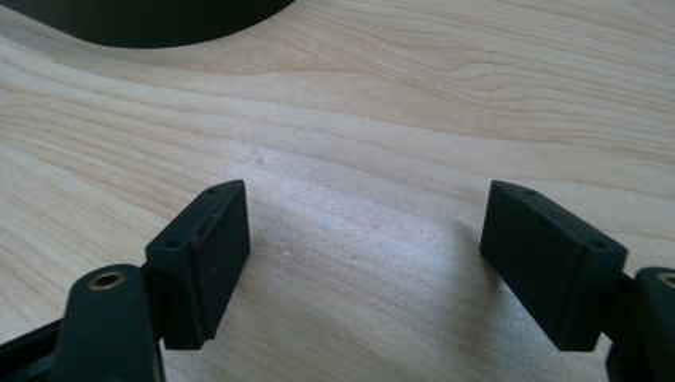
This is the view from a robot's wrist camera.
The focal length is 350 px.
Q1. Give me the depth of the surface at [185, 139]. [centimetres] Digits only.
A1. 12.3

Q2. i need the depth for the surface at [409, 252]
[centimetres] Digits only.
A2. 10.3

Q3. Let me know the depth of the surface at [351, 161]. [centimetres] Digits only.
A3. 11.8

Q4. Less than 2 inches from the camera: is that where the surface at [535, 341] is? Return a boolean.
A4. False

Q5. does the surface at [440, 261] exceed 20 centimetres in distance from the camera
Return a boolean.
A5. False

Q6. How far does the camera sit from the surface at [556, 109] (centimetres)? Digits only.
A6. 12.9

